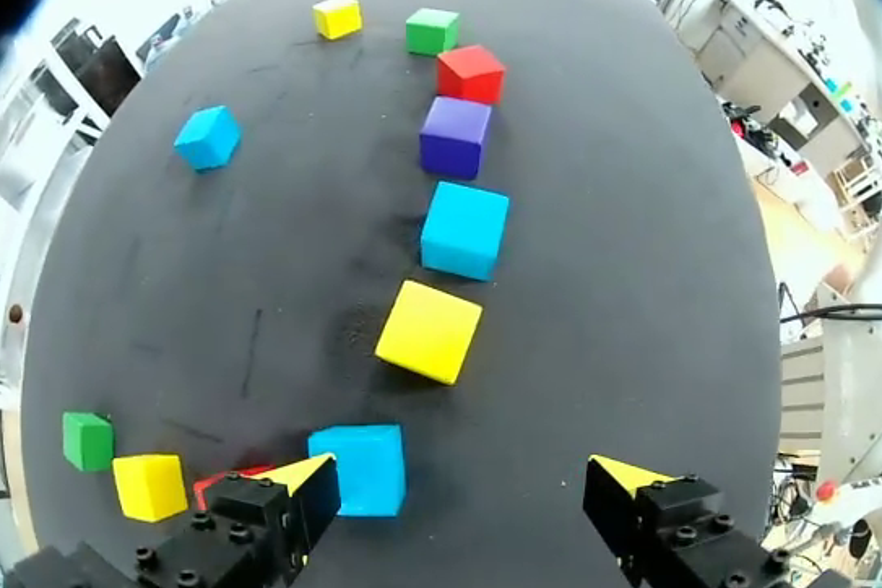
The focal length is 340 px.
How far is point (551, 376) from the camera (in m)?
0.150
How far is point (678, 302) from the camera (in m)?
0.164
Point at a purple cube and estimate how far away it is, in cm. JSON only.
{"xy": [453, 132], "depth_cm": 13.8}
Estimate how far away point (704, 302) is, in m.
0.166
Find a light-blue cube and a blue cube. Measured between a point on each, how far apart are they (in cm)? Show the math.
Light-blue cube: pixel (462, 237), depth ≈ 12.7 cm
Blue cube: pixel (208, 140), depth ≈ 13.7 cm
Difference across the image ≈ 17.0 cm
Depth difference = 13.7 − 12.7 = 1.0 cm
Straight-line distance = √(difference across the image² + depth difference²) = √(17.0² + 1.0²) = 17.0 cm
